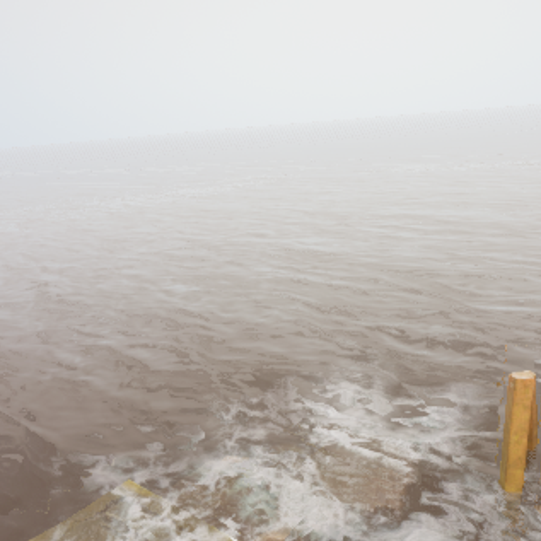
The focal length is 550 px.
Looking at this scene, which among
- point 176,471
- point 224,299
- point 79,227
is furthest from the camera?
point 79,227

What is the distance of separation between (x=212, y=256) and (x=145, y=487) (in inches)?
1044

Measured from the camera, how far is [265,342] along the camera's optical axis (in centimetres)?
2414

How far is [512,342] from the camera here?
2205cm

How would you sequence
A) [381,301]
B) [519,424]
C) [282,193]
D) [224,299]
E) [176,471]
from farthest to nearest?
[282,193] > [224,299] > [381,301] > [176,471] > [519,424]

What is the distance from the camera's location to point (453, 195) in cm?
5951

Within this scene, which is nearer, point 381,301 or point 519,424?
point 519,424

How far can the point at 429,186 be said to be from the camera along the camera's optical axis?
2658 inches

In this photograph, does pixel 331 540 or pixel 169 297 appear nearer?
pixel 331 540

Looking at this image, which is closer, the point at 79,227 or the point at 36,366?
the point at 36,366

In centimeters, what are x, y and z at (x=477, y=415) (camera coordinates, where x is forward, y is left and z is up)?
(1712, -641, -451)

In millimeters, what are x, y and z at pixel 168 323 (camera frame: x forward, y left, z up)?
(27487, 5149, -2650)

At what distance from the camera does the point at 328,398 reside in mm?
18903

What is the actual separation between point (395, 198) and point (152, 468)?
1959 inches

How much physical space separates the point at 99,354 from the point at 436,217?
3365 centimetres

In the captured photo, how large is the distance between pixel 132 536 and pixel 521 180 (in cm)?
6642

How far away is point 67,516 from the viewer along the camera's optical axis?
14183mm

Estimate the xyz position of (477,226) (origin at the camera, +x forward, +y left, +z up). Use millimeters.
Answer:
(43490, -16463, 3543)

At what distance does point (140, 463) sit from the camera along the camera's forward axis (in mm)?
16148

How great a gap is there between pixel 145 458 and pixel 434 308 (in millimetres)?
15877

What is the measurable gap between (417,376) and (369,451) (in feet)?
18.1

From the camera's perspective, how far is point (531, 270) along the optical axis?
3103 cm

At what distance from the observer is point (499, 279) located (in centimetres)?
3001
